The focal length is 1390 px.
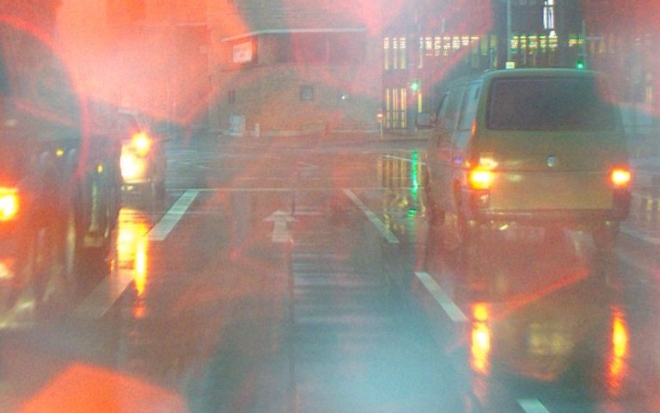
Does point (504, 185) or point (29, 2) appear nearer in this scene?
point (29, 2)

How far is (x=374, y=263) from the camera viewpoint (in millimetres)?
14433

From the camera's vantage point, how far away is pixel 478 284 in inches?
570

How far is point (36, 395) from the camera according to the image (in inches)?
314

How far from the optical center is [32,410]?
26.7 ft

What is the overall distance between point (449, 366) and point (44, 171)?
6.93 meters

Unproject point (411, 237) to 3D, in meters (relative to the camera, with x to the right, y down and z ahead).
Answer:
(0.85, 0.31, 14.60)

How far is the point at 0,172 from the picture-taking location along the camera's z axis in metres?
8.59

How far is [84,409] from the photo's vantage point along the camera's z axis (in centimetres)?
808

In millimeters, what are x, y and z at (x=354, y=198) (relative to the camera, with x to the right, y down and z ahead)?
(260, -82, 14597)

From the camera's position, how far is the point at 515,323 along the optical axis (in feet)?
47.7

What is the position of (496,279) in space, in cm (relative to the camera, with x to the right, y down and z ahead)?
(173, 72, 1450)

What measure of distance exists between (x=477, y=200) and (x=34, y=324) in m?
7.17

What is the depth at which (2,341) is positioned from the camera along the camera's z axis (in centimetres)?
815

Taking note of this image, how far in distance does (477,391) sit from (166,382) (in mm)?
6967

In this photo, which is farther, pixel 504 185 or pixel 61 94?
pixel 504 185

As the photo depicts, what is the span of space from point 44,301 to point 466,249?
7.30 meters

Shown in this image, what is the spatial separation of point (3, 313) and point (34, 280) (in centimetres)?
27

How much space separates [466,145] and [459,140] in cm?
19

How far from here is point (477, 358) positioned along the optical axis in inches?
572
